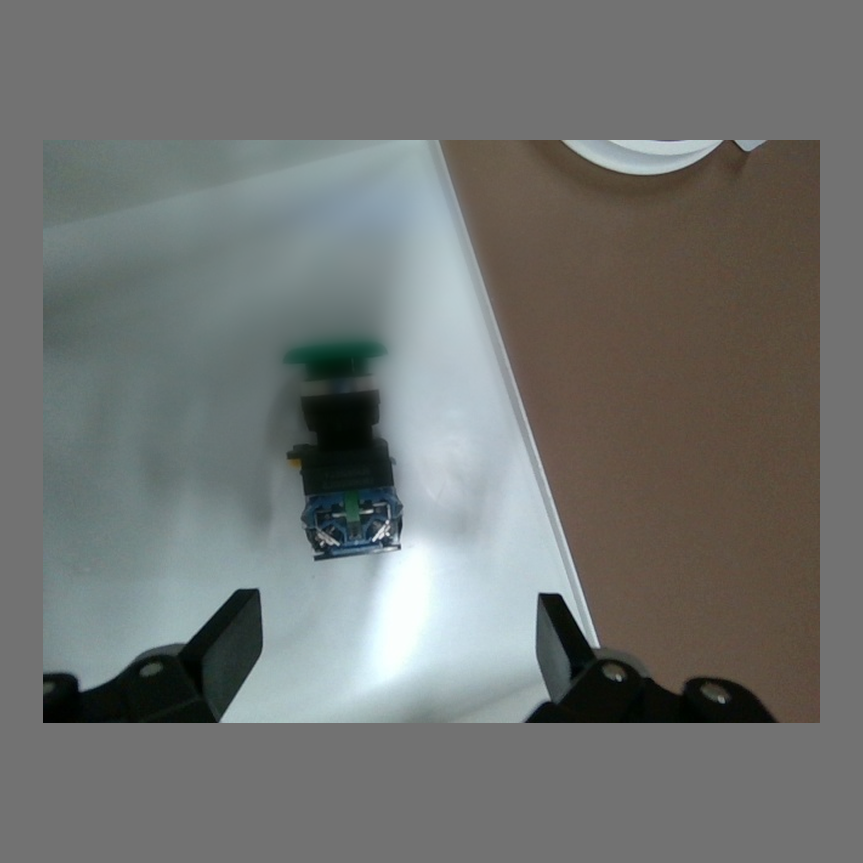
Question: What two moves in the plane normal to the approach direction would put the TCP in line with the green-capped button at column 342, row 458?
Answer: Left: 2.3 cm, up: 4.9 cm.

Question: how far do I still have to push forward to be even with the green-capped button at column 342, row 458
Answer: Approx. 1.5 cm.

